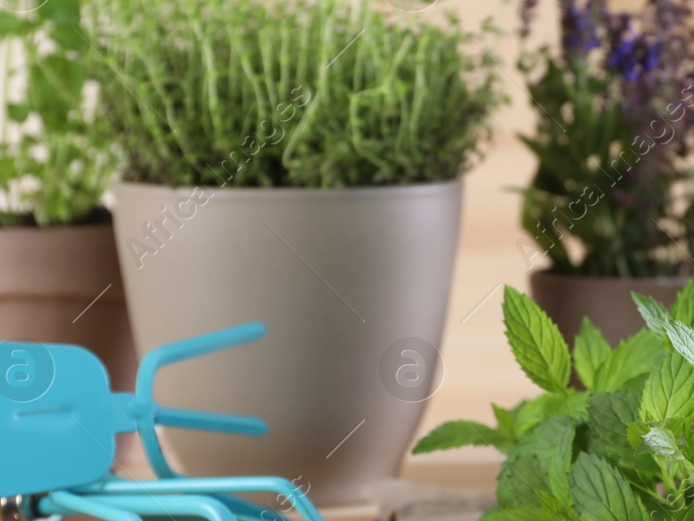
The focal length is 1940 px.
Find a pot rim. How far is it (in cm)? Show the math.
Pixel: (292, 188)
Endpoints: (112, 188), (458, 185)
Size in pixels = sqrt((458 - 112)**2 + (188 - 185)**2) = 346 px
Real size ~ 15.7 cm
Depth = focal length * real size / size in pixels = 1940 * 15.7 / 346 = 88.0 cm
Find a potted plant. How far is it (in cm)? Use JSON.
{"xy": [294, 209], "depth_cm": 86.1}
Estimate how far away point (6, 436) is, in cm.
75.2
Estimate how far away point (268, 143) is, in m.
0.88
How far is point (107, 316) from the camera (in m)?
0.99
